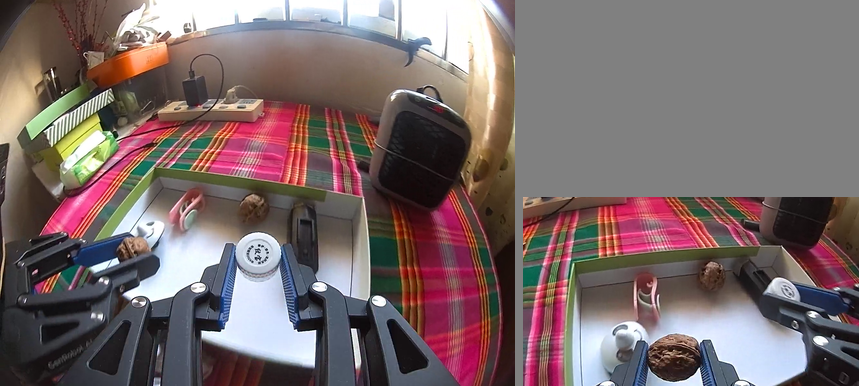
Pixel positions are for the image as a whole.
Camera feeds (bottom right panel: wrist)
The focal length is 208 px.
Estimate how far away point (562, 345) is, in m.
0.157
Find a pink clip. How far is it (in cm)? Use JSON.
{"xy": [646, 297], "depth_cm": 18.4}
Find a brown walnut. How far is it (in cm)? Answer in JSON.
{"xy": [674, 356], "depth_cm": 10.2}
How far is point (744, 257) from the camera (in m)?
0.228
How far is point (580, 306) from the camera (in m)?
0.181
